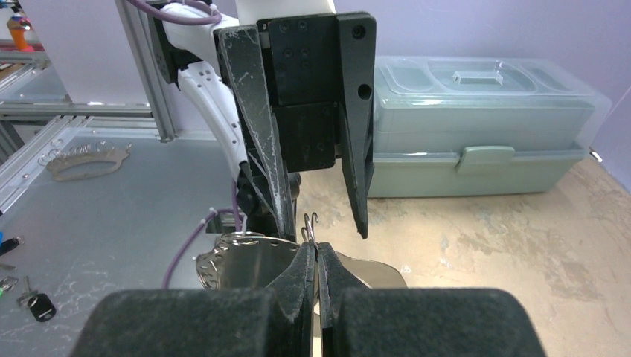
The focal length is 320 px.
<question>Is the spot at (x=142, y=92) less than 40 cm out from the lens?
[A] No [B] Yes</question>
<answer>[A]</answer>
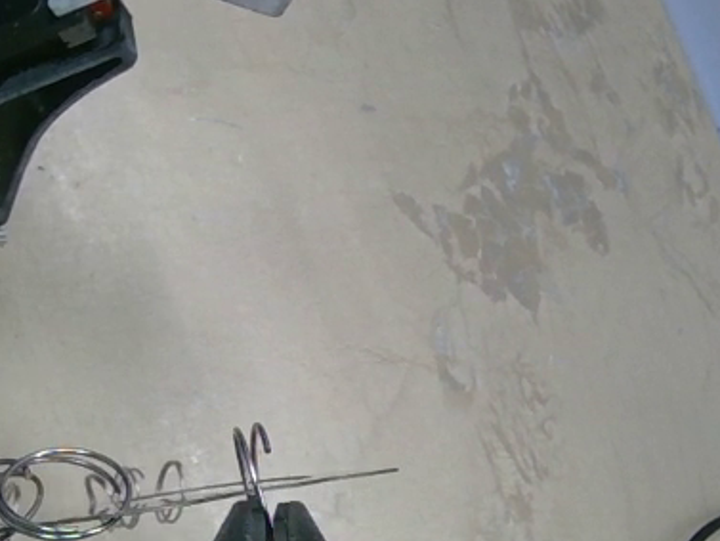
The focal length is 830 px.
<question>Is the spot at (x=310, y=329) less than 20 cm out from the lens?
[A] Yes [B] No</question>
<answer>[B]</answer>
